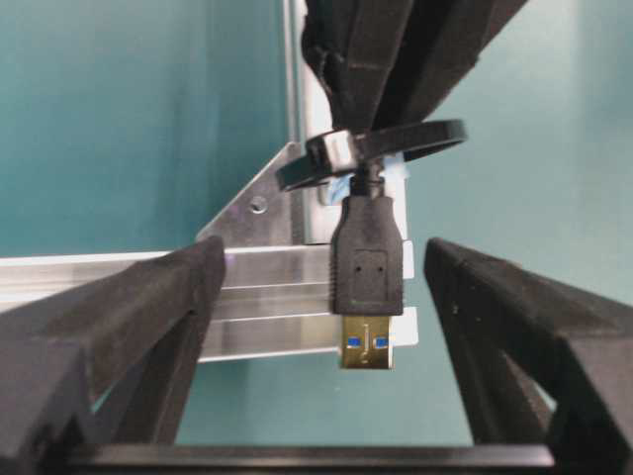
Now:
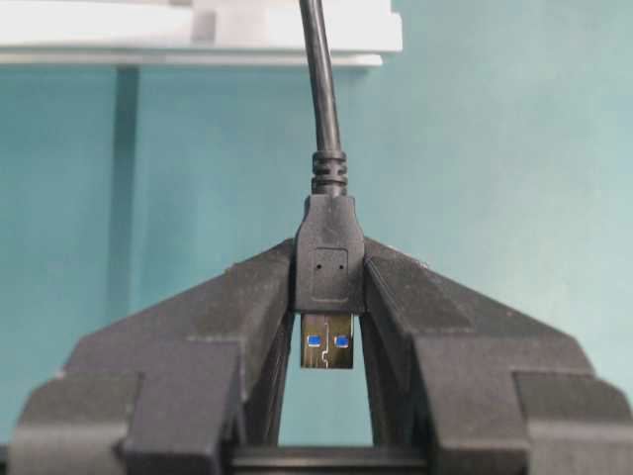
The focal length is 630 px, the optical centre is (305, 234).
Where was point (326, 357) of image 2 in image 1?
moved
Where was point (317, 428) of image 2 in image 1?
out of view
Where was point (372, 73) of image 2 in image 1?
hidden
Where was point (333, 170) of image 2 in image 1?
moved
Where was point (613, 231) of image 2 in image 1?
out of view
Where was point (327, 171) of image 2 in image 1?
moved
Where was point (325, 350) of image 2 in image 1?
moved
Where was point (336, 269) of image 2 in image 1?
moved
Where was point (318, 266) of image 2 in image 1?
moved
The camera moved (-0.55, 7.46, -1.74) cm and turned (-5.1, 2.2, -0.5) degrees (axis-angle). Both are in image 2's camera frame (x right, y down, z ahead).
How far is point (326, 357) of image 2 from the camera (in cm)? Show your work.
Same point in image 1: it moved, so can't triangulate
Estimated depth ~ 12.5 cm
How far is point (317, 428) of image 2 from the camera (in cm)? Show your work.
Same point in image 1: out of view, so can't triangulate
Estimated depth ~ 22.6 cm
